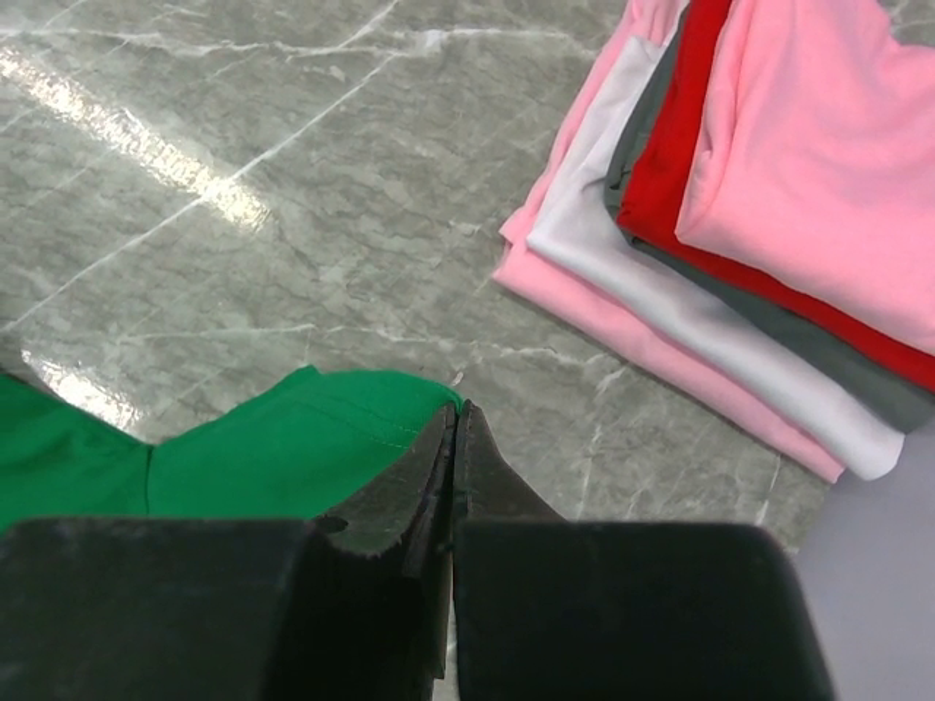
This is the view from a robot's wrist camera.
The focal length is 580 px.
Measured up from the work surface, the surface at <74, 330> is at 0.000 m.
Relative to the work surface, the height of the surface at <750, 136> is 0.114 m.
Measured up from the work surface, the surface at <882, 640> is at 0.052 m.
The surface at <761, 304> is 0.054 m above the work surface.
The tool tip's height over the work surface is 0.169 m.
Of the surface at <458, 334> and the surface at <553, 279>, the surface at <458, 334> is lower.
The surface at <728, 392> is 0.022 m above the work surface.
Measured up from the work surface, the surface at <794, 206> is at 0.116 m.
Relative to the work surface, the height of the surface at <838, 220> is 0.116 m.
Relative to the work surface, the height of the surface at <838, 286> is 0.111 m.
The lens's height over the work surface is 0.315 m.
